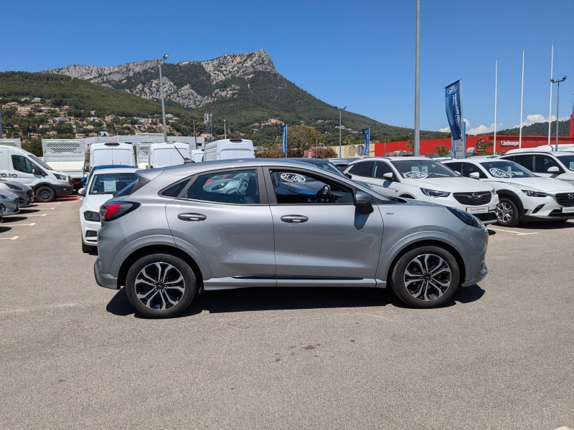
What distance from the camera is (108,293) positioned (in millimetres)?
5863

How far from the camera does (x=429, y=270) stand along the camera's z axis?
4941mm

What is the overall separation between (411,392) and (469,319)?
1.76 metres

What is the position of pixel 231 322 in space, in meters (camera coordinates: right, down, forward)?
(-0.58, 1.12, 4.72)

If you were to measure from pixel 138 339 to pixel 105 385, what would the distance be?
2.98 feet

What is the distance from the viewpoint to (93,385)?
3404 millimetres

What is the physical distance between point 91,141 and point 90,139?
1.10 metres

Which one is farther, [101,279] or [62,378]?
[101,279]

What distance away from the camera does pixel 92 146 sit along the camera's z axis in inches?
720

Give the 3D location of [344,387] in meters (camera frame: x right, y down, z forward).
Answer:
(0.43, 1.27, 3.32)

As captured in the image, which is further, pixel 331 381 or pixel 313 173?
pixel 313 173

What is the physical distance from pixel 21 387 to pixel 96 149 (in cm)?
1617

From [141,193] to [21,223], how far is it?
10194 mm

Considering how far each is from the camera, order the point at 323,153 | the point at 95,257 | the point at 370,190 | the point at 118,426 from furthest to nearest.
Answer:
the point at 323,153, the point at 95,257, the point at 370,190, the point at 118,426

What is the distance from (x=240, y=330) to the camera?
4.50m

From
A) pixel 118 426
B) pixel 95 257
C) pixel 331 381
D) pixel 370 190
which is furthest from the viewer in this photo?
pixel 95 257

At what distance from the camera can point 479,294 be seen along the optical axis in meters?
5.52

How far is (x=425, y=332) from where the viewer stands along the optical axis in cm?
431

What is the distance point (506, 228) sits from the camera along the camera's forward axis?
10.5m

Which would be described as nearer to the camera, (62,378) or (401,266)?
(62,378)

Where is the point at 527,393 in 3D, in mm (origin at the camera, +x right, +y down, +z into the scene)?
(1689, 1255, 3178)

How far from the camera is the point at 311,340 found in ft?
13.8

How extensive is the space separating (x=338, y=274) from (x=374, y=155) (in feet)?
239
